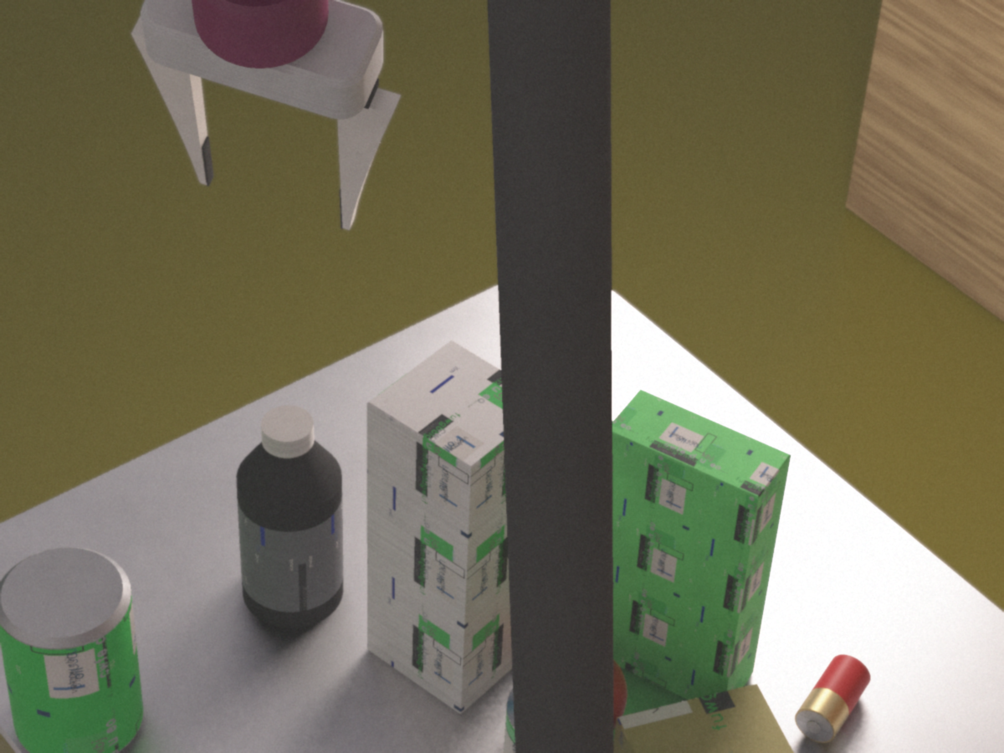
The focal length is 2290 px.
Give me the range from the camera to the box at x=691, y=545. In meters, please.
1.27
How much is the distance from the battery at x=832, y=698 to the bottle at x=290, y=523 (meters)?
0.33
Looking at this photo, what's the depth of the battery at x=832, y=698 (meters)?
1.33
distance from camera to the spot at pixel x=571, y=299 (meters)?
0.81
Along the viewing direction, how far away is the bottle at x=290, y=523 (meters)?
1.32
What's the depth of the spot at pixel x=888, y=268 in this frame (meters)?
2.85
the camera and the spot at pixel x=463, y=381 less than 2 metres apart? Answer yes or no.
yes
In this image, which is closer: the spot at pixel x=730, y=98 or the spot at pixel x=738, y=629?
spot at pixel x=738, y=629
